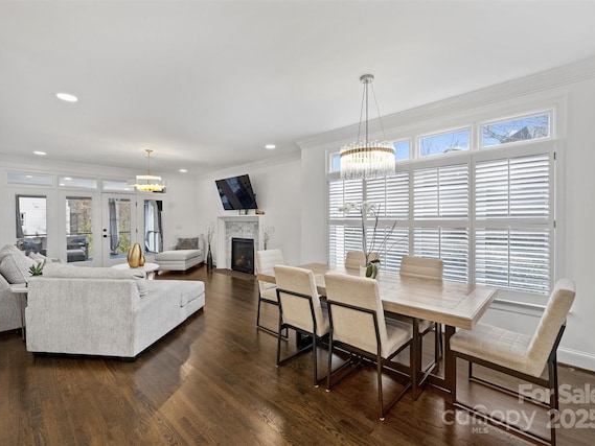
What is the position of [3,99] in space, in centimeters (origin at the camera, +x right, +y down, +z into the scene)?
(-318, -133, 303)

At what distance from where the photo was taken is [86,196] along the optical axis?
6.74 m

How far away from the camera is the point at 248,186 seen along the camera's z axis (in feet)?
21.5

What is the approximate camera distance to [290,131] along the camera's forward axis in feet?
14.0

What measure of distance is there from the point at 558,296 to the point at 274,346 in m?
2.40

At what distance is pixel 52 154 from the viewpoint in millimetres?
5522

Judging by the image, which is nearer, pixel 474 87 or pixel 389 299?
pixel 389 299

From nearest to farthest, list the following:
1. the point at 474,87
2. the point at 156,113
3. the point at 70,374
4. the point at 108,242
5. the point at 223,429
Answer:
1. the point at 223,429
2. the point at 70,374
3. the point at 474,87
4. the point at 156,113
5. the point at 108,242

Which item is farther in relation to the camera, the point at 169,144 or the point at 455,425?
the point at 169,144

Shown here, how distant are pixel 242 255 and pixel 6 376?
496cm

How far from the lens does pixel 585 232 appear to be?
2.59m

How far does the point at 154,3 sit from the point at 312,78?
1399mm

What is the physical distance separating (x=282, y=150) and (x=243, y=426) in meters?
4.56

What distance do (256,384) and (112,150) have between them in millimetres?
5095

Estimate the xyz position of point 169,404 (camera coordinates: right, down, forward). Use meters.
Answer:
(-0.93, 1.33, 2.07)

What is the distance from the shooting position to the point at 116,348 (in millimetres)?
2663

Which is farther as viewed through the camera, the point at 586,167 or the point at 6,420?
the point at 586,167

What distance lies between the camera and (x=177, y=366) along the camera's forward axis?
8.58ft

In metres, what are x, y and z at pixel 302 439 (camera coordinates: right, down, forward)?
(0.03, 1.34, 1.77)

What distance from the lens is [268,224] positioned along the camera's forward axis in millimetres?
6467

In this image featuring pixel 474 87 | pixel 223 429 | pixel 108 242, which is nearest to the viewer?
pixel 223 429

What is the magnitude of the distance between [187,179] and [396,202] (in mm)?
6763

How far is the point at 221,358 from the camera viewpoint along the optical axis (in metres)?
2.76
